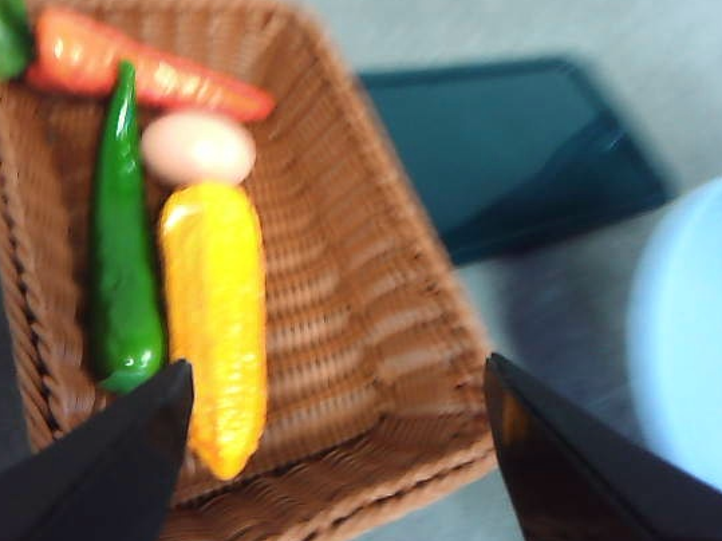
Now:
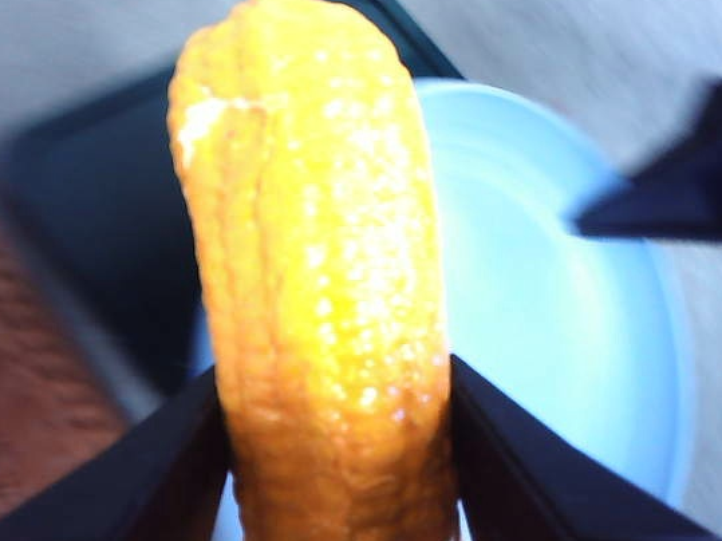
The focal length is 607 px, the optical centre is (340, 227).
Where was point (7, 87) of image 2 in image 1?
[343, 56]
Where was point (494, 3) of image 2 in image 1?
[674, 112]
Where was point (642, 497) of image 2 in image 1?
on the gripper
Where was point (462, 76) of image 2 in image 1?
[645, 149]
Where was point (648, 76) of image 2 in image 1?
out of view
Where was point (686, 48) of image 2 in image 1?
out of view
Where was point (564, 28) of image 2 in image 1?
out of view
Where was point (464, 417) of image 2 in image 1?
on the gripper
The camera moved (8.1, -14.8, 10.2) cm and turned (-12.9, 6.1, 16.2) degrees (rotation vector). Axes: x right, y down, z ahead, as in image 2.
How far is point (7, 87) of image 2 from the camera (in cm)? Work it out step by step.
In image 1: (343, 56)
Lens distortion: small
Corrected for the turn = (343, 56) rotated by (12.9, -6.1, -16.2) degrees = (202, -89)
Shift in x = 202 - 7 = 195 px
Pixels from centre = 202 - 340 = -138 px
Depth = (focal length * move right - pixels from centre * move ahead) / shift = (607 * 8.1 - (-138) * 10.2) / 195 = (4916.7 - (-1407.6)) / 195 = 6324.3 / 195 = 32.4 cm
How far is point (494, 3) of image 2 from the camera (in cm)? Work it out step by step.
In image 1: (674, 112)
Lens distortion: small
Corrected for the turn = (674, 112) rotated by (12.9, -6.1, -16.2) degrees = (554, -113)
Shift in y = -113 - 3 = -116 px
Pixels from centre = -113 - 227 = -340 px
Depth = (focal length * move down - pixels from centre * move ahead) / shift = (607 * (-14.8) - (-340) * 10.2) / (-116) = (-8983.6 - (-3468)) / (-116) = -5515.6 / (-116) = 47.5 cm
